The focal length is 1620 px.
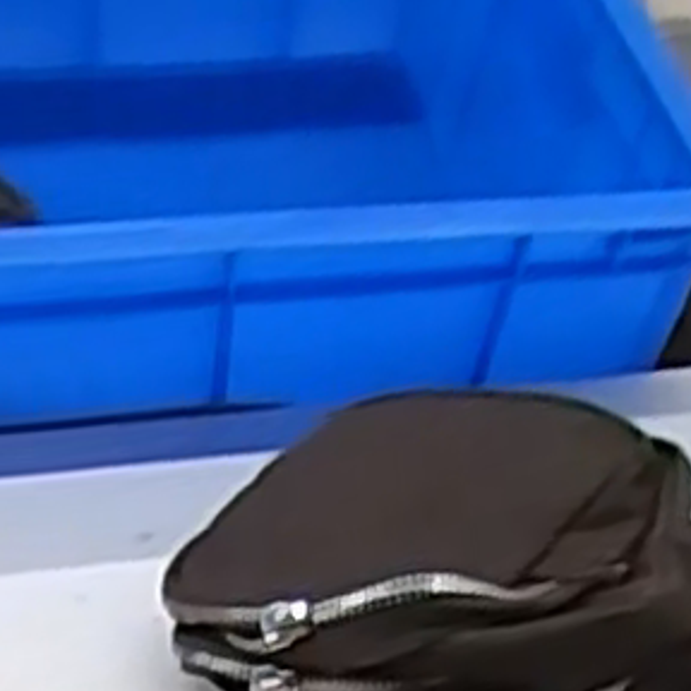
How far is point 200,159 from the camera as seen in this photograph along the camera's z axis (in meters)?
0.922

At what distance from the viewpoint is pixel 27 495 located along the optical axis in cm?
56.4

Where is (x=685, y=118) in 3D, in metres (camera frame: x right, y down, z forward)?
(0.133, -0.089, 0.642)

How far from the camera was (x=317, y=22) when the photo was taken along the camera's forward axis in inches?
36.94

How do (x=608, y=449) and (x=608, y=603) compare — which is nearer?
(x=608, y=603)

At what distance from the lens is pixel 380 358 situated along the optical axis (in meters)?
0.637

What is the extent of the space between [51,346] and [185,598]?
0.167m

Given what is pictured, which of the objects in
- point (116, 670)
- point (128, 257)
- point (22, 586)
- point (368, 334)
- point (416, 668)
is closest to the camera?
point (416, 668)

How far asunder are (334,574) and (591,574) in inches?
2.74

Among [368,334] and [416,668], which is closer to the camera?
[416,668]

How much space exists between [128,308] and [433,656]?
0.735 feet

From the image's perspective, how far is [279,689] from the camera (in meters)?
0.418

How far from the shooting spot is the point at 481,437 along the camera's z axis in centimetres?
49.6

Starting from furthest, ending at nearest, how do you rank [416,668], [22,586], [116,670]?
[22,586], [116,670], [416,668]

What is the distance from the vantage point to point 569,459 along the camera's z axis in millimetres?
481

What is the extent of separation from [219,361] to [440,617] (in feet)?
0.750

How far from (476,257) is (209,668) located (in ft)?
0.756

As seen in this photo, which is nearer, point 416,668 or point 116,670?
point 416,668

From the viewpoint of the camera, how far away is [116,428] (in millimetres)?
609

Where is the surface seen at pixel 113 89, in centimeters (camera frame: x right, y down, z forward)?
(-13.3, -14.7, 92.8)

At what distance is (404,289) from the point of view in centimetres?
61.4

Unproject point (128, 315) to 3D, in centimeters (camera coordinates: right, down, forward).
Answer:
(-7.9, -1.1, 58.6)

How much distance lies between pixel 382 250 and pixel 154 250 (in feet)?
0.284
